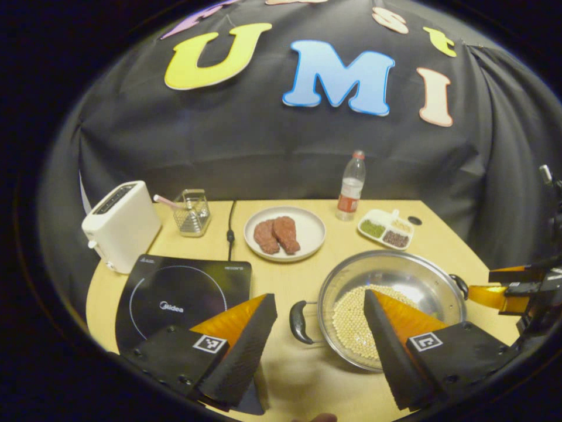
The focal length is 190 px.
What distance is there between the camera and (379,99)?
452 mm

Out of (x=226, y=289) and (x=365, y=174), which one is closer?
(x=226, y=289)

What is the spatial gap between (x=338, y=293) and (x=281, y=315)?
0.116 m

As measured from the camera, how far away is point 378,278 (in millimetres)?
320

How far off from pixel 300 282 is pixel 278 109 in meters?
0.540

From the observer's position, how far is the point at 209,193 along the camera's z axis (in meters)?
0.651

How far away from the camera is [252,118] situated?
0.512 meters

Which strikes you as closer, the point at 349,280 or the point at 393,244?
the point at 349,280

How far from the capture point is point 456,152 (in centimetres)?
47.9

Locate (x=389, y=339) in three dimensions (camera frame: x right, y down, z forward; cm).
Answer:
(5.1, 7.6, 6.2)

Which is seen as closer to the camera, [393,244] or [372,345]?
[372,345]

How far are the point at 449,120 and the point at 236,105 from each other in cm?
79.4

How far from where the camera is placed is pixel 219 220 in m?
0.562

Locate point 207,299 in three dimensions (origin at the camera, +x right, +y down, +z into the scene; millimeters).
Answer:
(-134, 168, 272)

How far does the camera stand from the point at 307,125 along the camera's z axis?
532mm

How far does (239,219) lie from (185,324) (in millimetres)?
389

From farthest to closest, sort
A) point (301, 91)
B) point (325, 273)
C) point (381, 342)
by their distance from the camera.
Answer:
point (301, 91)
point (325, 273)
point (381, 342)

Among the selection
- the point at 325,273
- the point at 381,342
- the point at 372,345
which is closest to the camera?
the point at 381,342

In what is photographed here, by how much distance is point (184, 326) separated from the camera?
21.4cm

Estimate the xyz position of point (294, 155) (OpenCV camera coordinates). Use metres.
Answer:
(0.040, -0.208, 0.590)

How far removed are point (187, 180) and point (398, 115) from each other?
782mm

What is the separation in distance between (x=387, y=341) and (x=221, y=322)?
9.7 cm

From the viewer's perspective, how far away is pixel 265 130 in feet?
1.766
